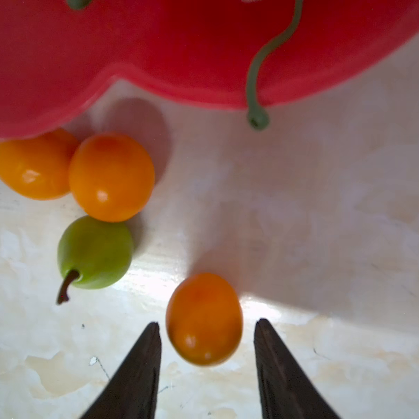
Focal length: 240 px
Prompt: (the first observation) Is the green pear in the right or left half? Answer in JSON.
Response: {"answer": "left"}

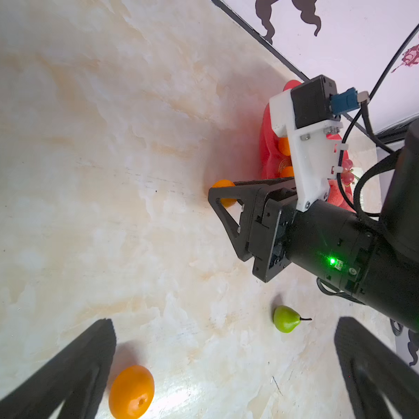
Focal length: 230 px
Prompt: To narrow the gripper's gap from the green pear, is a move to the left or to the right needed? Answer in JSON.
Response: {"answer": "right"}

